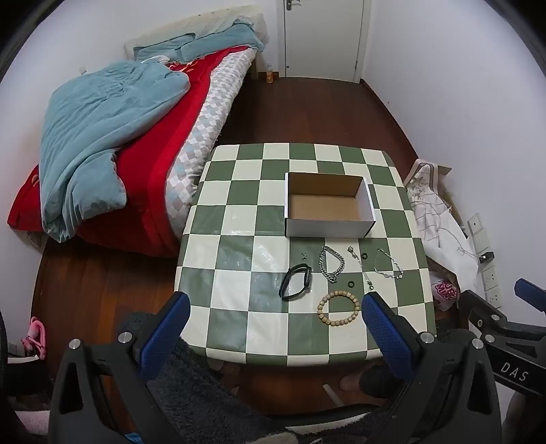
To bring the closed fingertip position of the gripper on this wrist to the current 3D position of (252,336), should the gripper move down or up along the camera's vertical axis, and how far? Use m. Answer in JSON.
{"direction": "down", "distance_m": 0.159}

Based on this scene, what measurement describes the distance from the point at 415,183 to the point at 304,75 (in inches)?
75.34

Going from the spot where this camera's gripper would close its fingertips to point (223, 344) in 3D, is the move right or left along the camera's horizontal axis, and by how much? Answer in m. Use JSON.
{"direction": "left", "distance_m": 0.094}

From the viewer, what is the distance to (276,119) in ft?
4.66

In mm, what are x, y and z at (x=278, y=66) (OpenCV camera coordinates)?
(49, -1806, 1775)

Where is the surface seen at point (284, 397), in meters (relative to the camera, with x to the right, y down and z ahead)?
(0.038, 0.618, 0.600)

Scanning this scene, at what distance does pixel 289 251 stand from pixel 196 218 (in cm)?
23.6

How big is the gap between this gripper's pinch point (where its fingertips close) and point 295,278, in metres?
0.28

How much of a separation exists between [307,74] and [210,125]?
190.9cm

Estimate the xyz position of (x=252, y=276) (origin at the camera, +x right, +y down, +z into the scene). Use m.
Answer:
(-0.043, 0.088, 0.407)

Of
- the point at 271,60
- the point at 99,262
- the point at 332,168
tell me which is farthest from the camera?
the point at 271,60

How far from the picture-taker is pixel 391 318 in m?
0.08

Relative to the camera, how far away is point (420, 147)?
3.498 ft

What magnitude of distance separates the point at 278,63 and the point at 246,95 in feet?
2.10

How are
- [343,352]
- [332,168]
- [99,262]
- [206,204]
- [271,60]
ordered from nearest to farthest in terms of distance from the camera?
[343,352] → [206,204] → [332,168] → [99,262] → [271,60]

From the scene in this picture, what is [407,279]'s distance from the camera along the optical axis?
38.5cm

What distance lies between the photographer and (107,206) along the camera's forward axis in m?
0.44

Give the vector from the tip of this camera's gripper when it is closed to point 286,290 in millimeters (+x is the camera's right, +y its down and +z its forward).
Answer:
(23, 79, 260)

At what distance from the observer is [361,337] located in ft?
1.11

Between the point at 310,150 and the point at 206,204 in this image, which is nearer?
the point at 206,204

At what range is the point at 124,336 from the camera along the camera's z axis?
2.45 inches

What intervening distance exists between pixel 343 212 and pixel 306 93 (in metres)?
1.76

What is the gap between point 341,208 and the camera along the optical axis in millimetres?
476

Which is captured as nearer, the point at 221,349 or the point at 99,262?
the point at 221,349

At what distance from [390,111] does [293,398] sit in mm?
2054

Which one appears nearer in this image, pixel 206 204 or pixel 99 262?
pixel 206 204

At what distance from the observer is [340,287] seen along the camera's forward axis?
0.39 m
